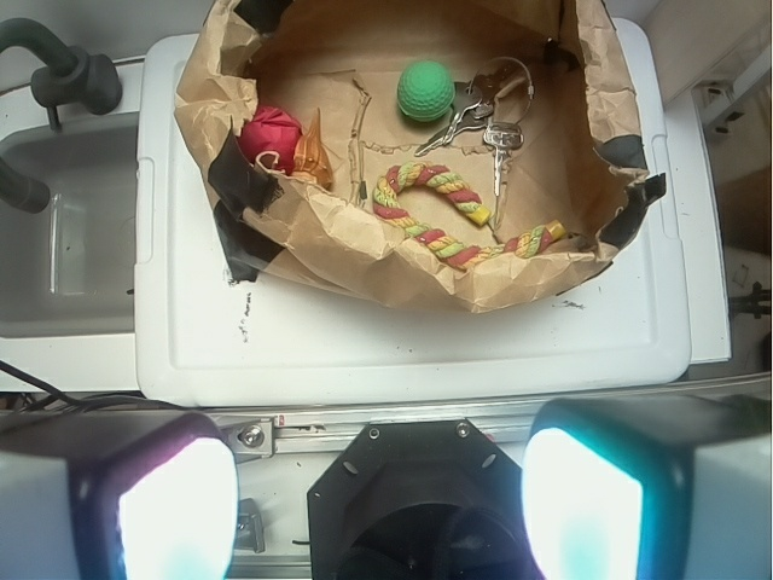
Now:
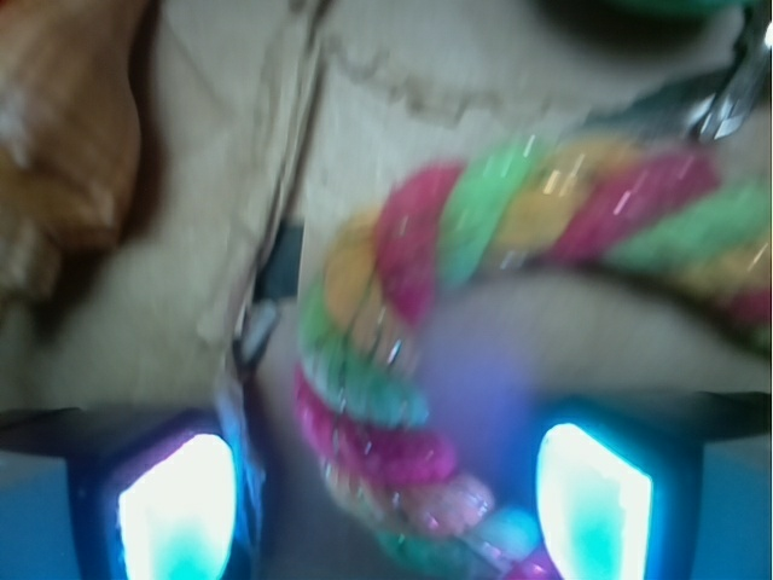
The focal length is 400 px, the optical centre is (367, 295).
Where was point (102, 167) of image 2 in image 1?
[330, 171]
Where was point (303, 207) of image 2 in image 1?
[364, 177]
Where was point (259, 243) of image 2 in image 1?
[357, 185]
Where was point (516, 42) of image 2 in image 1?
[401, 135]
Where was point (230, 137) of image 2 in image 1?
[345, 165]
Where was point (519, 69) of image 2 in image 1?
[403, 140]
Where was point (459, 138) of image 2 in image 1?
[394, 156]
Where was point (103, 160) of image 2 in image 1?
[329, 170]
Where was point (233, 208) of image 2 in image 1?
[350, 179]
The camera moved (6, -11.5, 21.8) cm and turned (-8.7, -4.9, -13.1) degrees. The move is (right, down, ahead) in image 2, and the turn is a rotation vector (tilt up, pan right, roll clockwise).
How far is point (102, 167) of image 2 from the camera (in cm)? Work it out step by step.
Match in image 1: (330, 171)
Lens distortion: too large to triangulate
Depth by eye ≈ 5.3 cm
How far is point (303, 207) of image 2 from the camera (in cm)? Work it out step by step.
Match in image 1: (364, 177)
Lens distortion: small
With the camera's turn undone = (364, 177) rotated by (8.7, 4.9, 13.1) degrees = (435, 114)
Shift in x = 435 − 303 = 132 px
Pixels from centre = 435 − 367 = 68 px
Depth = (focal length × move right − pixels from centre × move ahead) / shift = (400 × 6 − 68 × 21.8) / 132 = (2400 − 1482.4) / 132 = 917.6 / 132 = 7.0 cm
